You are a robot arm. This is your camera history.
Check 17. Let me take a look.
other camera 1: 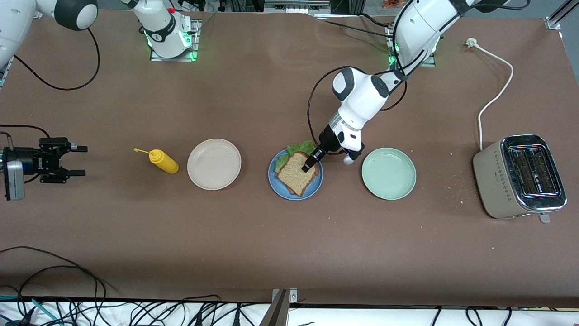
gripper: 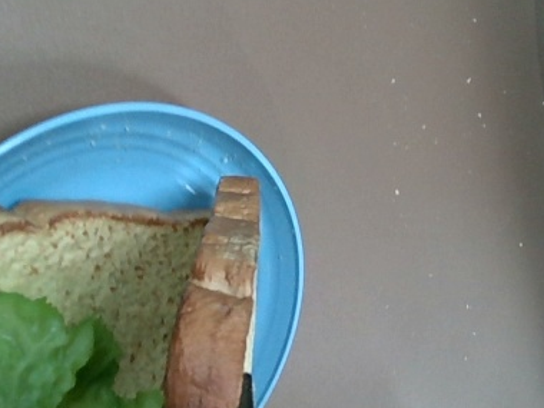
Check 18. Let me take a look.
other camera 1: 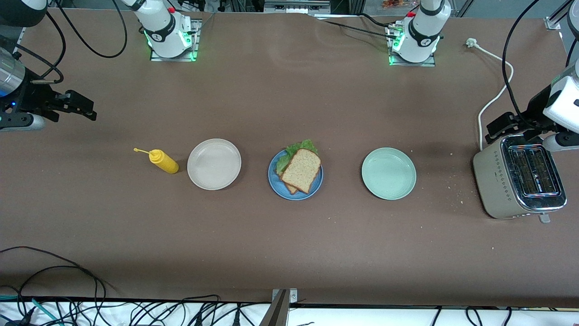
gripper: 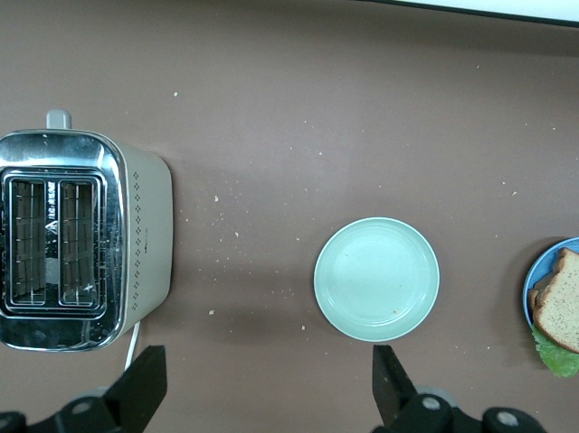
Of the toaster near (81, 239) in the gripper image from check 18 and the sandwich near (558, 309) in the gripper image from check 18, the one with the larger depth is the sandwich.
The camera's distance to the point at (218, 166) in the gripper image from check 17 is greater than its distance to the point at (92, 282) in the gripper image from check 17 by 4.0 cm.
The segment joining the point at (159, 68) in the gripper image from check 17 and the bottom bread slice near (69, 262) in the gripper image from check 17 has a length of 9.0 cm.
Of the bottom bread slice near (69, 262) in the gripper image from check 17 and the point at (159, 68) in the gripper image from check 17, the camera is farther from the point at (159, 68) in the gripper image from check 17.
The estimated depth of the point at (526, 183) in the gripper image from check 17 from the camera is 51.6 cm.
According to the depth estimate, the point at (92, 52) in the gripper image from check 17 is 21.3 cm from the camera.
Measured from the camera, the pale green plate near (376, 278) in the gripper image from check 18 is 56.7 cm away.
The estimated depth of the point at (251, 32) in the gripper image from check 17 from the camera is 26.3 cm.
